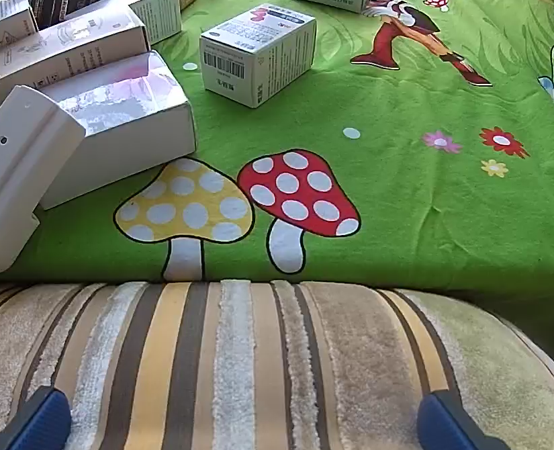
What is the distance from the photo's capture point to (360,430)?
97 millimetres

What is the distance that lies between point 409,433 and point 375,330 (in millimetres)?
39

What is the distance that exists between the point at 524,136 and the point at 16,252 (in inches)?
12.31

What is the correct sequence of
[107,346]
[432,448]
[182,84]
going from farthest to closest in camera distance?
[182,84]
[107,346]
[432,448]

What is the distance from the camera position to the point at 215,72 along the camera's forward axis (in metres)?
0.23

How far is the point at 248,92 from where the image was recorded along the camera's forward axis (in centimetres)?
22.9

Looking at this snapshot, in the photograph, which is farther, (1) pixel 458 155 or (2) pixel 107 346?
(1) pixel 458 155

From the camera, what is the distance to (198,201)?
0.19 m

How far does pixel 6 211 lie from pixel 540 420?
21.7 centimetres

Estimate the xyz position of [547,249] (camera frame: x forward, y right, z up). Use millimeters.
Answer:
(188, 146, -9)

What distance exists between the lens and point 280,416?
9.9 cm

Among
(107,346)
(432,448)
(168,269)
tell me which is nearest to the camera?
(432,448)

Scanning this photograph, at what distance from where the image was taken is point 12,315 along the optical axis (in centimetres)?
13.7

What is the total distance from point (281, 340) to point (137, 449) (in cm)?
5.4

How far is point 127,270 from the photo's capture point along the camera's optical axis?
17.4cm

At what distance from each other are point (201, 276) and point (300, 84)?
0.482ft

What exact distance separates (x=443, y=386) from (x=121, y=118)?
0.556 feet

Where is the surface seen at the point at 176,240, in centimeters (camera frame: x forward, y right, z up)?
(17.9, -4.4, -0.6)

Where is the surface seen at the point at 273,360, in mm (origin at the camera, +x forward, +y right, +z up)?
(115, -1, -39)

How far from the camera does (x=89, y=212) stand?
7.38 inches

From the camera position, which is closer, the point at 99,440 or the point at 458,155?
the point at 99,440

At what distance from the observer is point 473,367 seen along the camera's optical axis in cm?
11.6
